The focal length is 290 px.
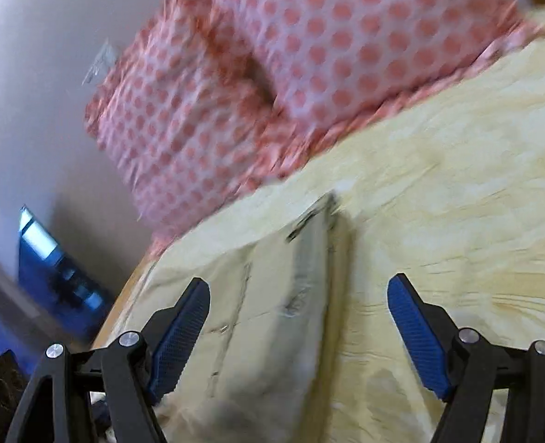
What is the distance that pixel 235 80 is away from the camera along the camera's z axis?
0.504 metres

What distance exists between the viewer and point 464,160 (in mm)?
187

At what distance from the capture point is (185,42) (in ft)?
1.485

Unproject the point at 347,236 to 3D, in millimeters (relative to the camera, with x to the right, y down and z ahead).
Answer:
(62, 13, 231)

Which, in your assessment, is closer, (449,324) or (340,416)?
(449,324)

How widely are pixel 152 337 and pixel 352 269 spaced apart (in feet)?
0.519

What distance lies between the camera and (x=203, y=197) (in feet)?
1.852

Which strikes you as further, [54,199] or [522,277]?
[54,199]

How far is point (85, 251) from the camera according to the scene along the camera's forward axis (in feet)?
3.612

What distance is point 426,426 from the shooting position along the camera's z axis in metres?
0.090

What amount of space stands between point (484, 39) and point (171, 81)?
1.784 feet

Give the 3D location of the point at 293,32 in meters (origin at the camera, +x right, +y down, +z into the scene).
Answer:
(0.024, -0.267, 0.341)

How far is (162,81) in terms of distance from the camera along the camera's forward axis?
496 millimetres

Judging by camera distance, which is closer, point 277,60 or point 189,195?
point 277,60

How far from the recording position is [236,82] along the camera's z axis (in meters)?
0.503

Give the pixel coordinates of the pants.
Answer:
[272, 348]

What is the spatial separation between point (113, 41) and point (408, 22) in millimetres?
661

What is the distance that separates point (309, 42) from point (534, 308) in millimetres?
392
